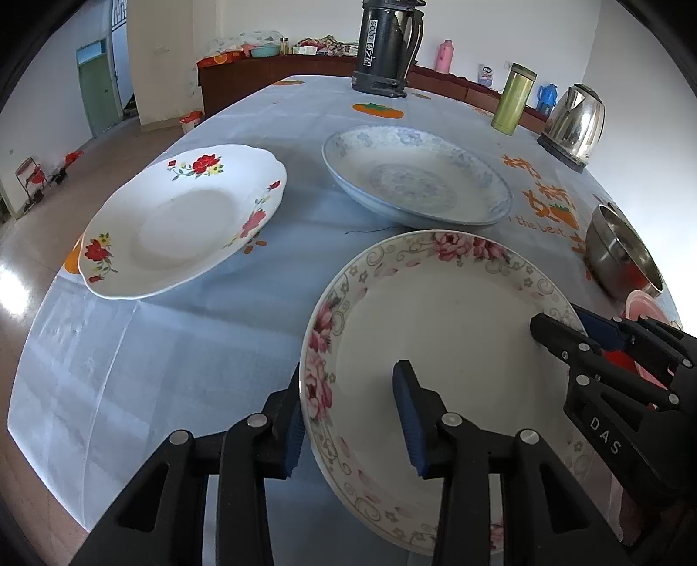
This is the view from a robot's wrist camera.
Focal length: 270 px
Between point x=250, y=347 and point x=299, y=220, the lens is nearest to point x=250, y=347.
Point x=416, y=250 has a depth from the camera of 0.149 m.
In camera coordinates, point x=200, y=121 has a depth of 2.044 m.
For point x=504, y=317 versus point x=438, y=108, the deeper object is point x=438, y=108.
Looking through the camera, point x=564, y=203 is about 0.288 m away.
